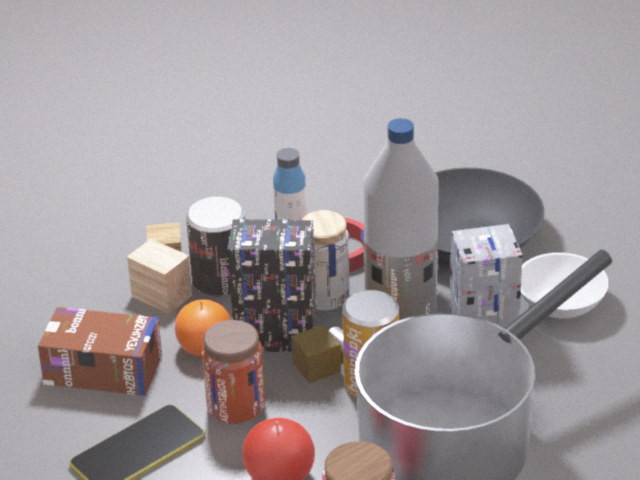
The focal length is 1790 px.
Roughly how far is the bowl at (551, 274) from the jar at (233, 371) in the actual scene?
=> 0.48 metres.
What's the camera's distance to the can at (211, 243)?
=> 2.25 metres.
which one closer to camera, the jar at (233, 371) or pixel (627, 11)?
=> The jar at (233, 371).
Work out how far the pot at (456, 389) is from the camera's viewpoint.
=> 2.14 metres.
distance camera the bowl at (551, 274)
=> 2.30 metres.
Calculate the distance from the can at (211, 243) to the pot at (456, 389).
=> 0.36 metres.
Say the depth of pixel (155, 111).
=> 2.66 metres.
